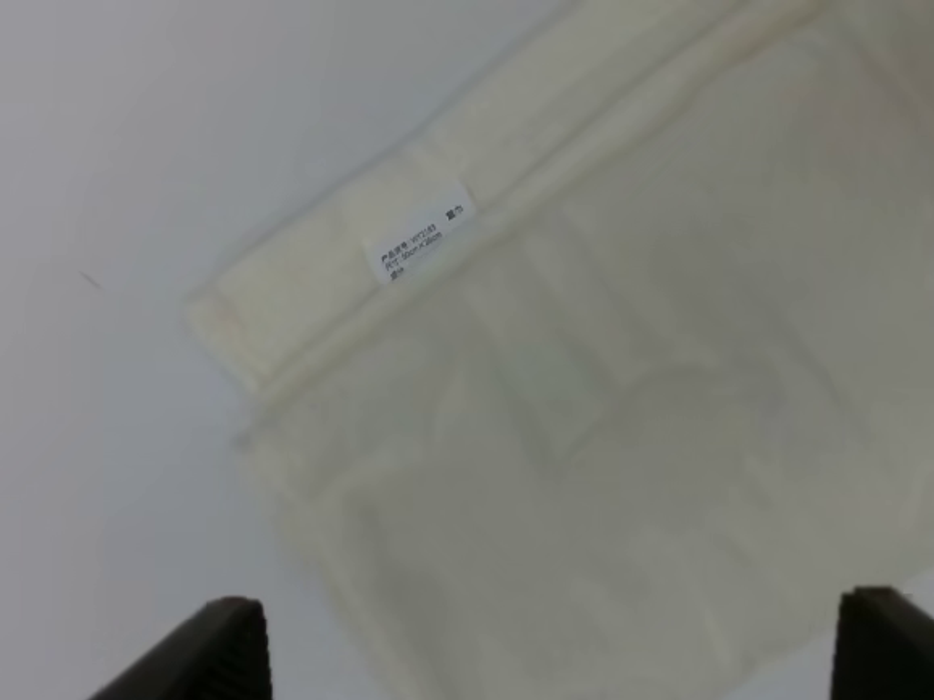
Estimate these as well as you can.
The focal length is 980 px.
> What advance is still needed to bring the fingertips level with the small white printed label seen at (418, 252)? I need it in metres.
0.125 m
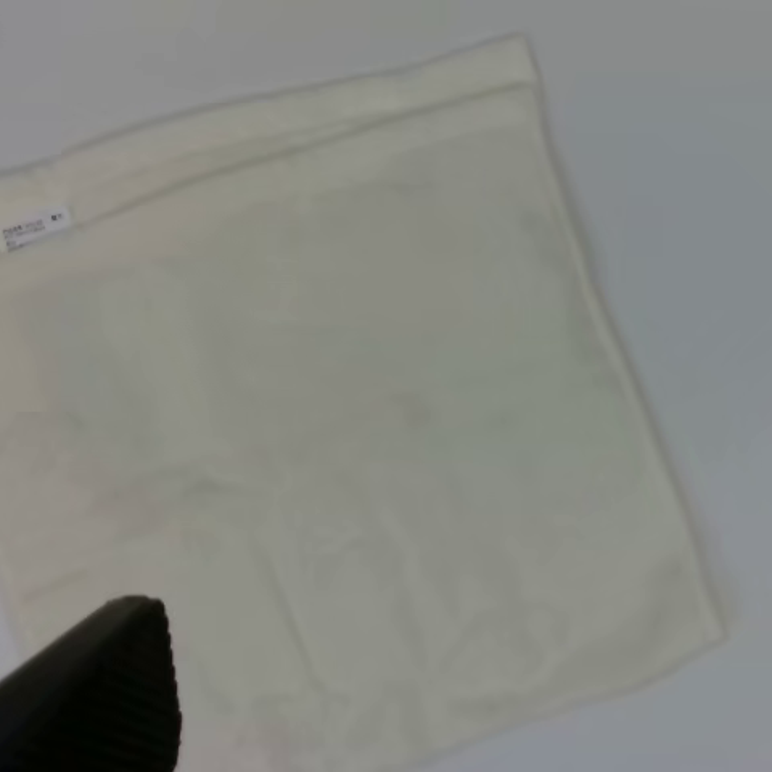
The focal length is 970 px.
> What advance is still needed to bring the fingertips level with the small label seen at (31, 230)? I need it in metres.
0.251 m
